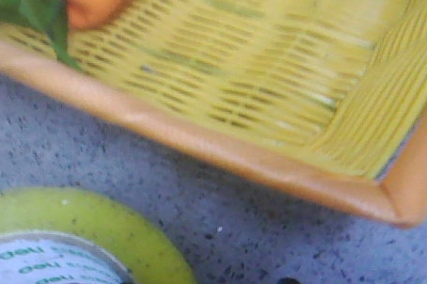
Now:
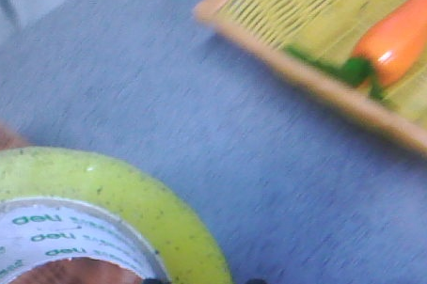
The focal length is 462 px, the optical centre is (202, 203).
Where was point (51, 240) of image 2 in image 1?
moved
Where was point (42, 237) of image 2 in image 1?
moved
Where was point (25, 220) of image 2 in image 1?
moved
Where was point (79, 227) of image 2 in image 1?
moved
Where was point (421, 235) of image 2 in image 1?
hidden
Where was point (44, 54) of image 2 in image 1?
out of view
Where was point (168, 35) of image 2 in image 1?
out of view
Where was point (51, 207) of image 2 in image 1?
moved
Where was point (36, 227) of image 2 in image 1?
moved
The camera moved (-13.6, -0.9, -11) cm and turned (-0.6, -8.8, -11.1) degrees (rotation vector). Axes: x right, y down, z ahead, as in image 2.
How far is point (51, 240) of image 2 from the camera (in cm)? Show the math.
Match in image 1: it moved, so can't triangulate
Depth by eye ≈ 14.5 cm
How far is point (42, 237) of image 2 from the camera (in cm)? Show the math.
Match in image 1: it moved, so can't triangulate
Depth by eye ≈ 14.2 cm
